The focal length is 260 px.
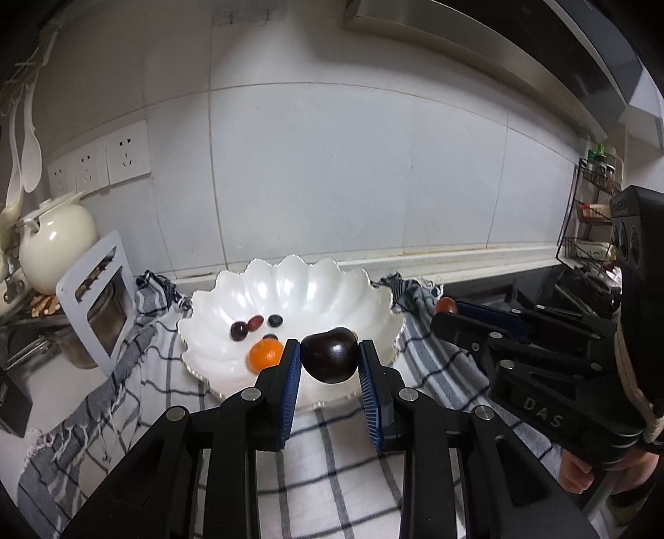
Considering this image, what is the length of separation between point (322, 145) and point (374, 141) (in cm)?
8.8

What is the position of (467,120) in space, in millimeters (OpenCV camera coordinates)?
(272, -318, 371)

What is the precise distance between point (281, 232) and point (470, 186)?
1.316 ft

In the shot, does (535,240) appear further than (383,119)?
Yes

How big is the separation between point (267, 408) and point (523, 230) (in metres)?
0.780

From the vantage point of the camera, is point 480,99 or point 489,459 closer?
point 489,459

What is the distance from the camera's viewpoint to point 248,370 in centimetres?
29.9

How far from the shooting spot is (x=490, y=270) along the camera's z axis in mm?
556

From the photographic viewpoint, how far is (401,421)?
0.071 meters

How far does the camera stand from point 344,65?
290 mm

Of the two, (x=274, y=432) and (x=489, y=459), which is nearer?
(x=489, y=459)

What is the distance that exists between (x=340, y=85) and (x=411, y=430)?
1.401 ft

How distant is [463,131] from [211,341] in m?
0.566

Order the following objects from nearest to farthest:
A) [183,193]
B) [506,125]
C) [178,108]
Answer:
1. [178,108]
2. [183,193]
3. [506,125]

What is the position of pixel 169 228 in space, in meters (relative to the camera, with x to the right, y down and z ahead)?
(-0.270, -0.091, 0.367)

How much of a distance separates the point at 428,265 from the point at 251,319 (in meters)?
0.374

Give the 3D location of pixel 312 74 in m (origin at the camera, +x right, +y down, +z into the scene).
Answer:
(-0.025, -0.313, 0.291)

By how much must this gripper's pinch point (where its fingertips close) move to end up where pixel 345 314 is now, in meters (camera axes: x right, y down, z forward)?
(0.026, 0.015, 0.263)

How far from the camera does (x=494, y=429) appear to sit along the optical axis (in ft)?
0.182

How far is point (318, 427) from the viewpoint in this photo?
0.247 meters

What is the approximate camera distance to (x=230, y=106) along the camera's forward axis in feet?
0.961

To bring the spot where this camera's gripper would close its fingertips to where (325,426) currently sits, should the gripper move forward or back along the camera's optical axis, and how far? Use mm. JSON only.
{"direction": "forward", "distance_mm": 119}

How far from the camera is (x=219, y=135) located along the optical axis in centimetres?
31.3

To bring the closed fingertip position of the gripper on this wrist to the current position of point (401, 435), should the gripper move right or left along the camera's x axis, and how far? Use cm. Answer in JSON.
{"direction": "right", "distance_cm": 2.2}

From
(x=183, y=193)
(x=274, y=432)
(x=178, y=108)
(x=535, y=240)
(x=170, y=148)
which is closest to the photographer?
(x=274, y=432)

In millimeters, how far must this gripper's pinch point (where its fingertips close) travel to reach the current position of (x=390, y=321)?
207

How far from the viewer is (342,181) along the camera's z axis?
40.0cm
